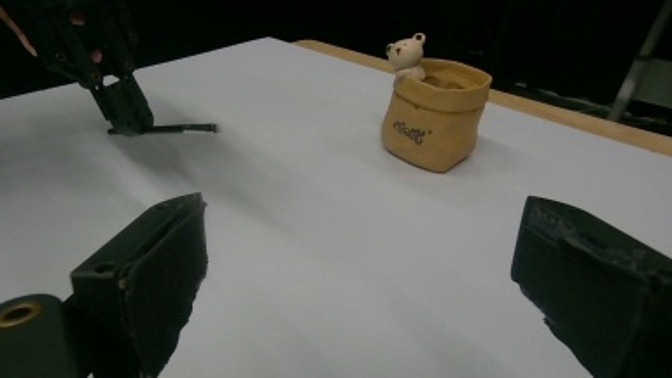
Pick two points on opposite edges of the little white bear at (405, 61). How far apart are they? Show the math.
Real span ≈ 2.7 cm
Endpoints: (404, 40), (407, 75)
Span in the image = √((407 - 404)² + (75 - 40)²) = 35 px
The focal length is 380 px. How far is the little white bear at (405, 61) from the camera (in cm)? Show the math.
Depth = focal length × real span / span in the image = 380 × 2.7 / 35 = 29.3 cm
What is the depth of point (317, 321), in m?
0.216
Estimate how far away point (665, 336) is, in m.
0.062
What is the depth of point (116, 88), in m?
0.262
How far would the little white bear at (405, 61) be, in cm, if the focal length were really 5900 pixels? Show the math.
Depth = focal length × real span / span in the image = 5900 × 2.7 / 35 = 455.1 cm
